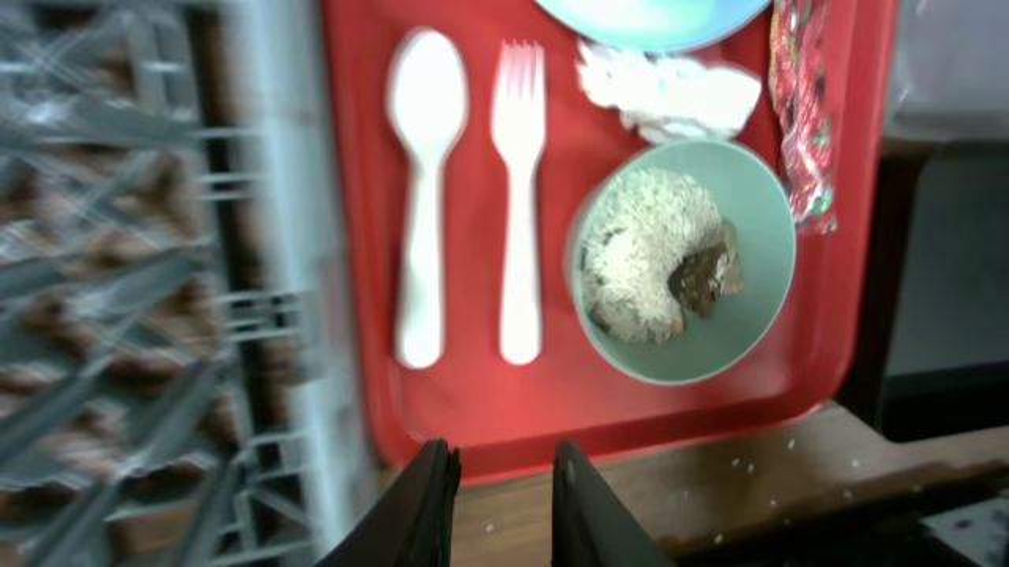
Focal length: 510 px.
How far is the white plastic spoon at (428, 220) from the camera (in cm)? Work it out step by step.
Real span ≈ 15.8 cm
Opposite edges: (428, 30), (428, 366)
Apparent span = 366 − 30 = 336 px
Depth = focal length × real span ÷ apparent span = 510 × 15.8 ÷ 336 = 24.0 cm
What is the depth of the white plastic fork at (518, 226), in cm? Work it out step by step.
Real span ≈ 16.1 cm
Opposite edges: (518, 44), (518, 364)
Apparent span = 364 − 44 = 320 px
Depth = focal length × real span ÷ apparent span = 510 × 16.1 ÷ 320 = 25.7 cm
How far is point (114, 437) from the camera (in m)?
0.229
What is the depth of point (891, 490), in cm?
37.6
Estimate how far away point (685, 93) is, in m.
0.241
